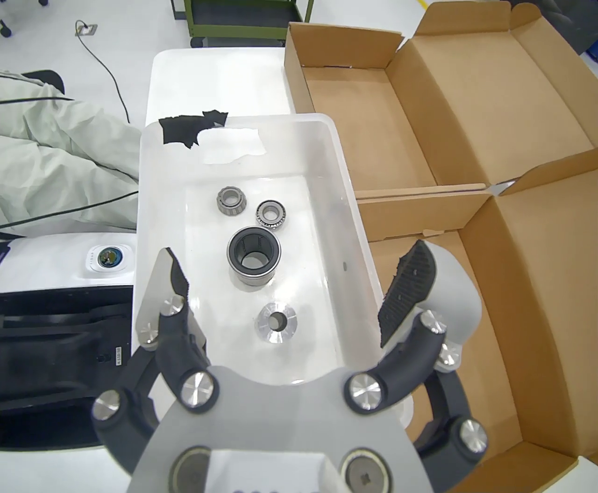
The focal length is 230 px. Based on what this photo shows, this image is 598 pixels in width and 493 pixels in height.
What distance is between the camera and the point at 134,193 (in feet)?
1.761

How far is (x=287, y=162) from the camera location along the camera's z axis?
0.296m

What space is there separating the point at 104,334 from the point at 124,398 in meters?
0.611

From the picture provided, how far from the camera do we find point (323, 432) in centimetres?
5.0

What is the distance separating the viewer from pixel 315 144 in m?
0.268

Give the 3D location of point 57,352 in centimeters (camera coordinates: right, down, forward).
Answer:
(-51.4, 25.2, 44.7)

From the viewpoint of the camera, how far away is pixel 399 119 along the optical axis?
0.377 meters

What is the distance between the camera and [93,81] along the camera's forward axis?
103.5 cm

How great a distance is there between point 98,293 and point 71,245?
0.124 meters

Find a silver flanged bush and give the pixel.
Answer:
[275, 321]

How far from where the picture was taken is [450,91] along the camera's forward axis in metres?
0.320

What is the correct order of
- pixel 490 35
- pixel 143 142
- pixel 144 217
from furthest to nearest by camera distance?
pixel 490 35 → pixel 143 142 → pixel 144 217

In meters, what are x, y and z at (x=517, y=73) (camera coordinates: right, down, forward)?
(0.364, -0.264, 0.317)

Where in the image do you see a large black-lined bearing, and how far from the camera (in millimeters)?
(253, 249), 240 millimeters

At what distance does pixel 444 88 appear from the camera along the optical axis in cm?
32.3

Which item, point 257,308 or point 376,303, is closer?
point 376,303

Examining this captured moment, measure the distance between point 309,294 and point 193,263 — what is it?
0.473ft

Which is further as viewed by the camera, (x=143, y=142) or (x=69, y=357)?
(x=69, y=357)

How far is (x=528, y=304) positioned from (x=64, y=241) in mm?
816
